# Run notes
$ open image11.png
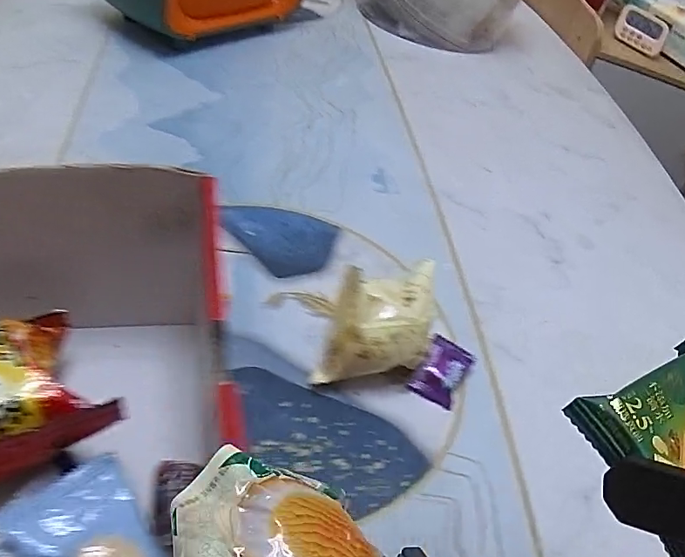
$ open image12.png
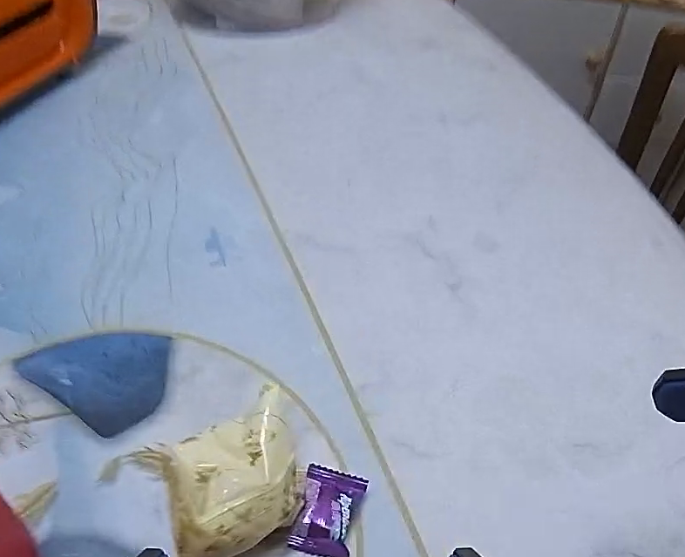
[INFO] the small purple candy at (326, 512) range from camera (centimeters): 28.0
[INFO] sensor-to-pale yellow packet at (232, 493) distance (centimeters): 24.8
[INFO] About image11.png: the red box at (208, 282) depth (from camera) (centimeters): 25.6
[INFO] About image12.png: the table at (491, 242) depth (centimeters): 43.3
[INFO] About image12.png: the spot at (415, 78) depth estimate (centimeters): 58.2
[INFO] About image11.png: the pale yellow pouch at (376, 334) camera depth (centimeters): 34.0
